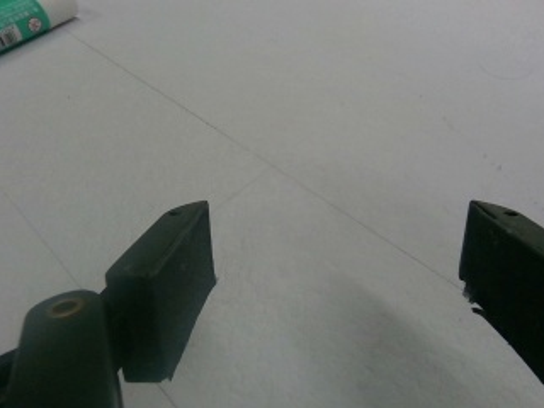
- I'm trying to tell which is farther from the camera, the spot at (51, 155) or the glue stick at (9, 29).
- The glue stick at (9, 29).
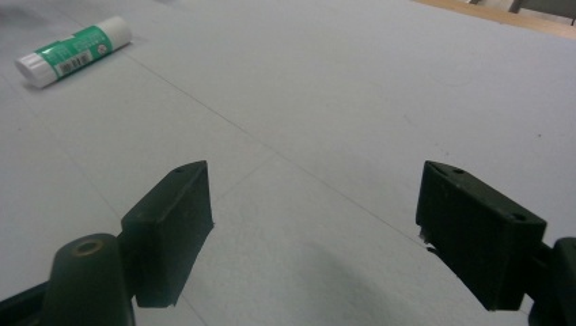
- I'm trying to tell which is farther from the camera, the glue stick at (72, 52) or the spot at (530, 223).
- The glue stick at (72, 52).
